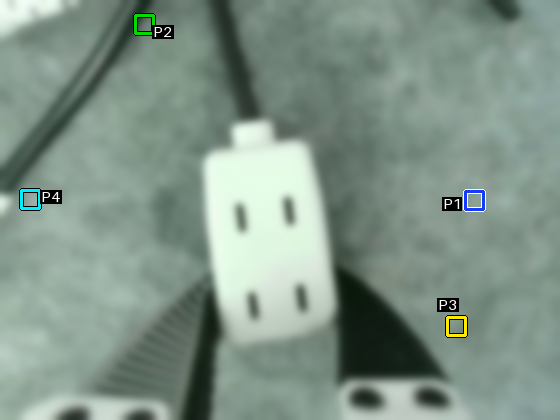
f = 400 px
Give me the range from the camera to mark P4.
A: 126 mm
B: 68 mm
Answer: A
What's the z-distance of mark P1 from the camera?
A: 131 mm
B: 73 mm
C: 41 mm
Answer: A
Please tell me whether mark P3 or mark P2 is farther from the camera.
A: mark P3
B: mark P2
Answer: A
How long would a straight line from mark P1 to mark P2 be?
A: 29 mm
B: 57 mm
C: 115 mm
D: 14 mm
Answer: C
